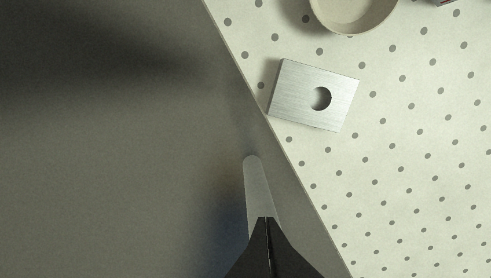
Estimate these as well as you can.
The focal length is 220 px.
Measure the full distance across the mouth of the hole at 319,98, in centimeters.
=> 3.1
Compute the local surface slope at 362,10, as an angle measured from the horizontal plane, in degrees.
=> 0
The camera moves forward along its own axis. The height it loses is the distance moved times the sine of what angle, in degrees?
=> 74
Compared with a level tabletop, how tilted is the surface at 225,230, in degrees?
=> 0
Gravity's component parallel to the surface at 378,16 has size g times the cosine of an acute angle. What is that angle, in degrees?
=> 34
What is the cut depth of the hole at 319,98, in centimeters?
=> 1.3
